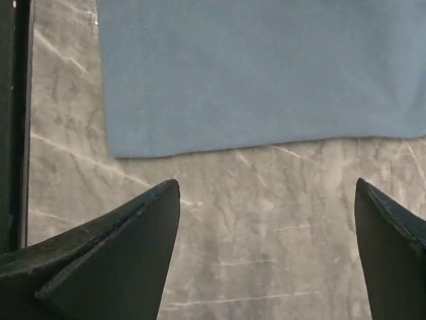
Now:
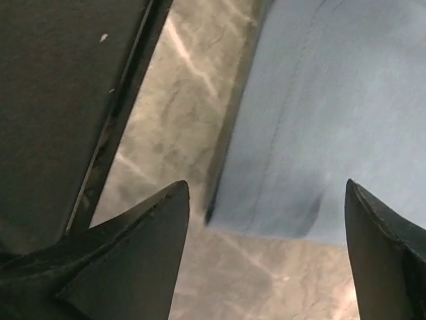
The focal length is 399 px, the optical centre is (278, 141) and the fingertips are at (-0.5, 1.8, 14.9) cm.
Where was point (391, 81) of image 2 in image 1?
[210, 8]
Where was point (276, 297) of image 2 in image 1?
[199, 222]
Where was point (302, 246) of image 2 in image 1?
[201, 171]
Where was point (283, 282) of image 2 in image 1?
[199, 207]
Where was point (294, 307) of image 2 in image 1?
[219, 229]
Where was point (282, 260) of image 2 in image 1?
[189, 187]
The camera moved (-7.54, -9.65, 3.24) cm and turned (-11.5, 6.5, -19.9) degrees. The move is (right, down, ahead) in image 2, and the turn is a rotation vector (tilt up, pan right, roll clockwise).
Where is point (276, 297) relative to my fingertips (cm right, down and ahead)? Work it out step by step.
Match in image 1: (199, 222)
Lens distortion: small
Corrected for the turn = (199, 222) rotated by (11.5, -6.5, 19.9) degrees = (143, 104)
Parallax in y = 104 − 297 = -193 px
Pixels from centre = 104 − 141 = -37 px
Depth = (focal length × move down − pixels from centre × move ahead) ÷ parallax = (399 × (-9.65) − (-37) × 3.24) ÷ (-193) = (-3850.35 − (-119.88)) ÷ (-193) = -3730.47 ÷ (-193) = 19.3 cm
Right of the camera = (x − centre x) × depth ÷ focal length = (276 − 278) × 19.3 ÷ 399 = -0.1 cm
Down from the camera = (y − centre y) × depth ÷ focal length = (297 − 141) × 19.3 ÷ 399 = 7.5 cm
Offset = (right, down, depth) − fingertips = (-0.1, 7.5, 19.3) − (-0.5, 1.8, 14.9) = (0.4, 5.7, 4.4) cm
Would closing now pinch that exact spot? no
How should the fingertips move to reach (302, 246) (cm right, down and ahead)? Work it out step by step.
Match in image 1: (201, 171)
Lens distortion: small
Corrected for the turn = (201, 171) rotated by (11.5, -6.5, 19.9) degrees = (161, 54)
Parallax in y = 54 − 246 = -192 px
Pixels from centre = 54 − 141 = -87 px
Depth = (focal length × move down − pixels from centre × move ahead) ÷ parallax = (399 × (-9.65) − (-87) × 3.24) ÷ (-192) = (-3850.35 − (-281.88)) ÷ (-192) = -3568.47 ÷ (-192) = 18.6 cm
Right of the camera = (x − centre x) × depth ÷ focal length = (302 − 278) × 18.6 ÷ 399 = 1.1 cm
Down from the camera = (y − centre y) × depth ÷ focal length = (246 − 141) × 18.6 ÷ 399 = 4.9 cm
Offset = (right, down, depth) − fingertips = (1.1, 4.9, 18.6) − (-0.5, 1.8, 14.9) = (1.6, 3.1, 3.7) cm
Would closing now pinch that exact spot? no
